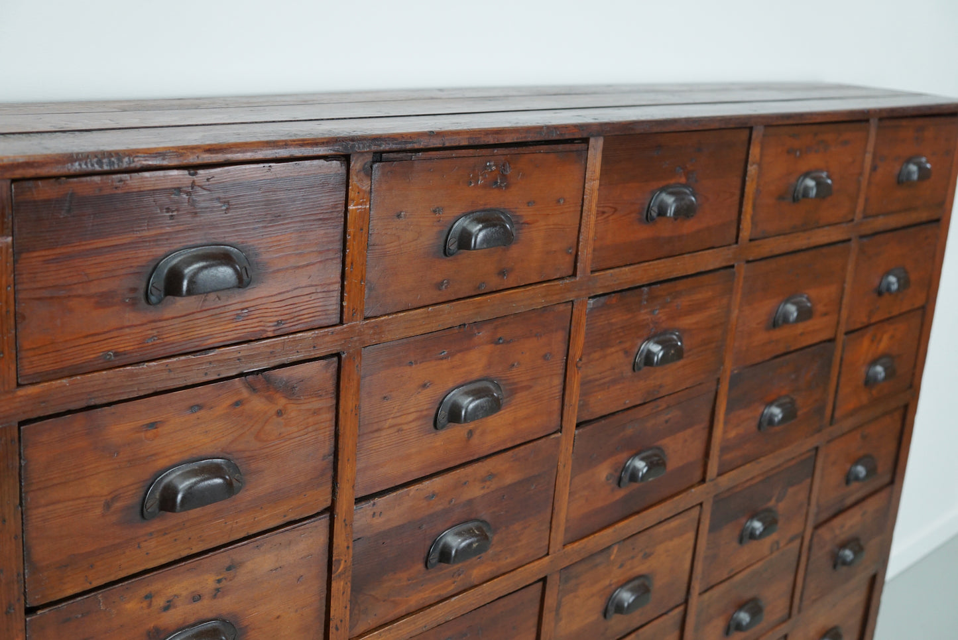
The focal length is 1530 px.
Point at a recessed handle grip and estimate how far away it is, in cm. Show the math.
Location: (198, 272)
Edge pixels: (146, 282), (248, 262)
Size in pixels = sqrt((248 - 146)^2 + (282 - 262)^2) = 104 px
Actual size: about 8.0 cm
Depth = focal length * actual size / size in pixels = 1530 * 8.0 / 104 = 117.7 cm
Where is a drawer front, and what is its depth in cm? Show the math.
Location: (157, 223)
Edge pixels: (16, 292), (341, 229)
Size in pixels = sqrt((341 - 16)^2 + (292 - 229)^2) = 331 px
Actual size: about 25.3 cm
Depth = focal length * actual size / size in pixels = 1530 * 25.3 / 331 = 116.9 cm
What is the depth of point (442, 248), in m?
1.352
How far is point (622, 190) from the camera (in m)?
1.510
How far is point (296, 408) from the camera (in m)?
1.286
